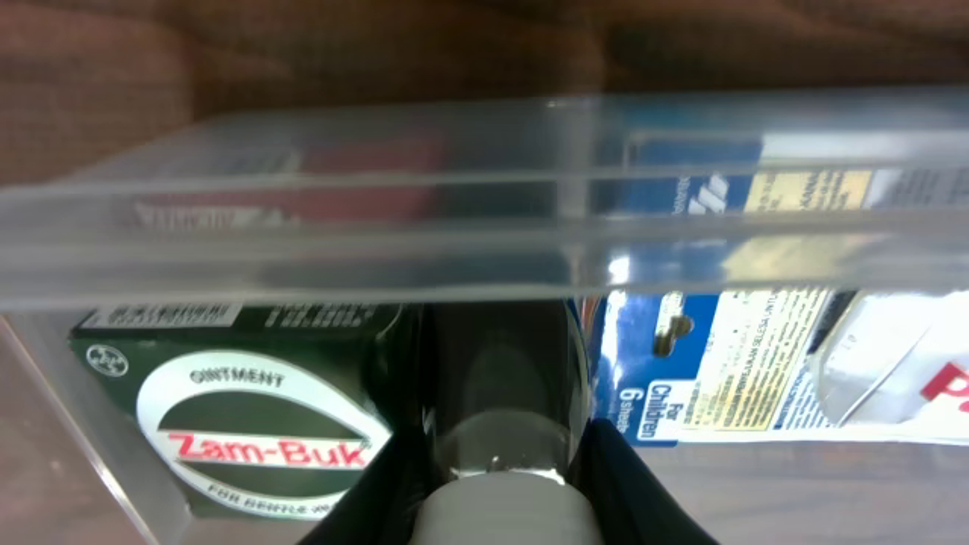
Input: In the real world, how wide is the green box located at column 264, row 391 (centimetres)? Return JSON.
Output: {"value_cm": 5.6}
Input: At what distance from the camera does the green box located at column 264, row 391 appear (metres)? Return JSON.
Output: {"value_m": 0.089}
